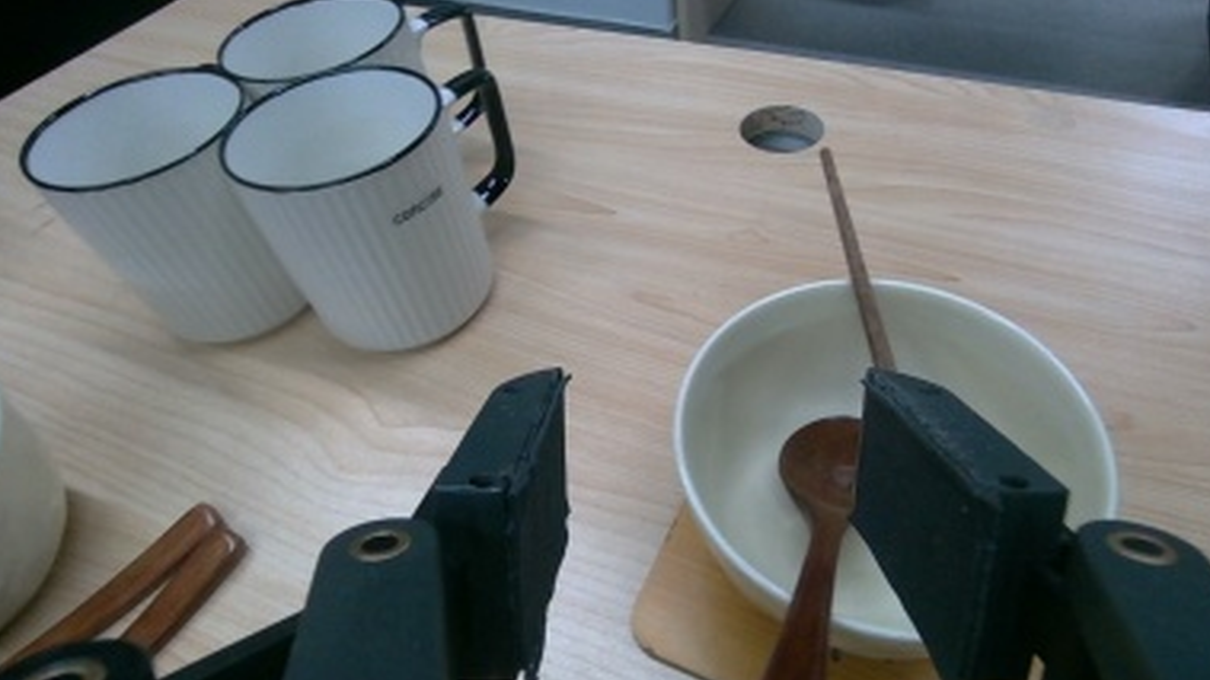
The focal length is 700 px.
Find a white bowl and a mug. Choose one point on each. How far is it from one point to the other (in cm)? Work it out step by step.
White bowl: at (780, 365), depth ~ 24.4 cm
Mug: at (343, 158), depth ~ 30.9 cm
Offset in the image plane ~ 20.6 cm
Depth offset = 30.9 - 24.4 = 6.5 cm
Straight-line distance = sqrt(offset in the image plane**2 + depth offset**2) = sqrt(20.6**2 + 6.5**2) = 21.6 cm
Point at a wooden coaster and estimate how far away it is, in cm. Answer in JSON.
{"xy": [703, 630], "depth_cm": 23.0}
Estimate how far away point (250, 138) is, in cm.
28.0
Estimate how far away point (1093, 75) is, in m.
1.457
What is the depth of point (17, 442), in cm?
23.7
